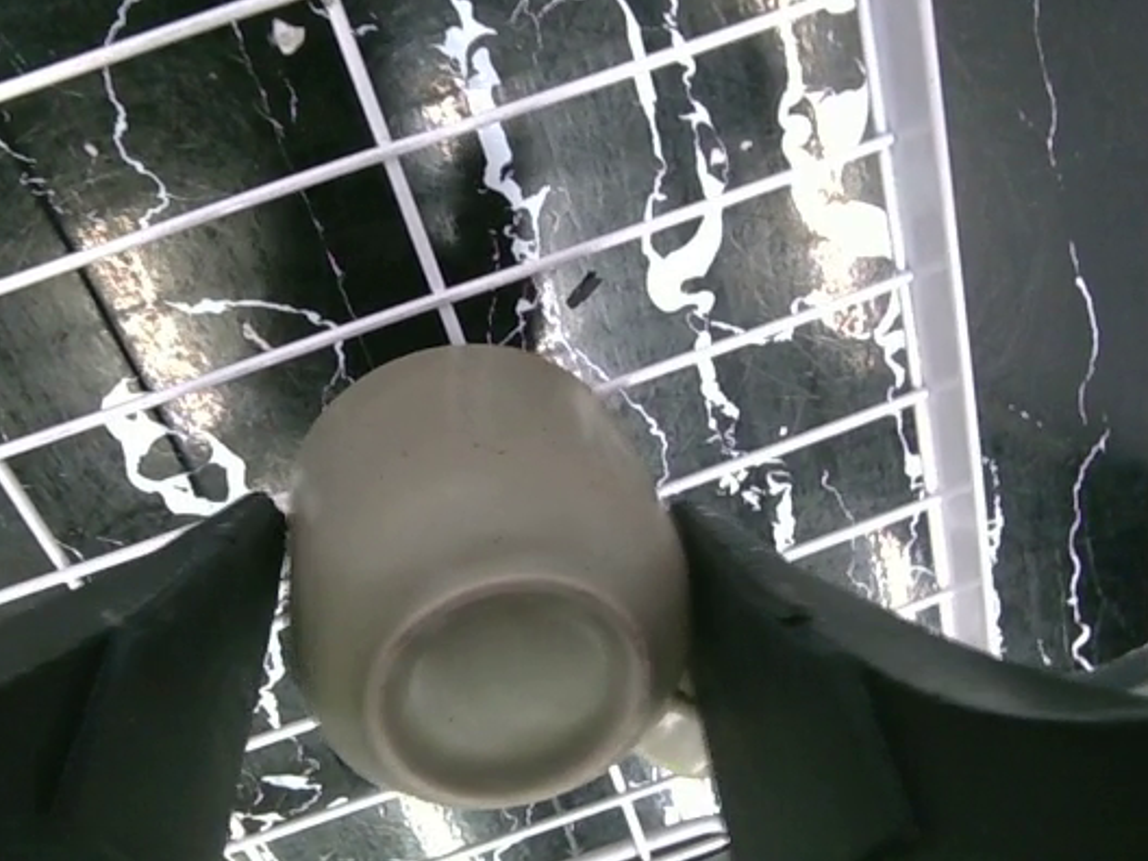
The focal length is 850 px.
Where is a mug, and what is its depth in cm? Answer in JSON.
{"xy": [490, 594], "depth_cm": 10.6}
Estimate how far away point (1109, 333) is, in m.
0.226
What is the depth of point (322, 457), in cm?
13.6
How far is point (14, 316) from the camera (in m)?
0.182
